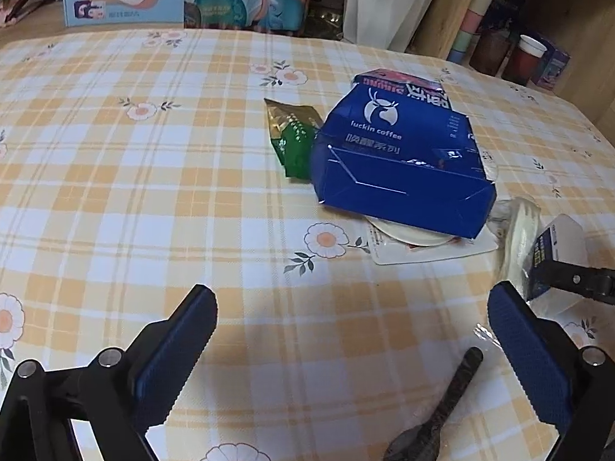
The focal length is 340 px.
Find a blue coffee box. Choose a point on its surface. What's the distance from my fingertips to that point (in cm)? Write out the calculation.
Where the fingertips would meet: at (349, 277), depth ~ 13.1 cm
Blue coffee box: at (422, 180), depth ~ 21.5 cm
Ahead = object depth - fingertip depth = 21.5 - 13.1 = 8.4 cm
Right of the fingertips ~ 4.6 cm
Down from the fingertips ~ -3.9 cm
Distance = sqrt(ahead**2 + right**2 + down**2) = sqrt(8.4**2 + 4.6**2 + (-3.9)**2) = 10.3 cm
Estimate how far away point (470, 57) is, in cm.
69.2
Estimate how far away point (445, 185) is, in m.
0.21
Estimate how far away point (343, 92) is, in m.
0.39
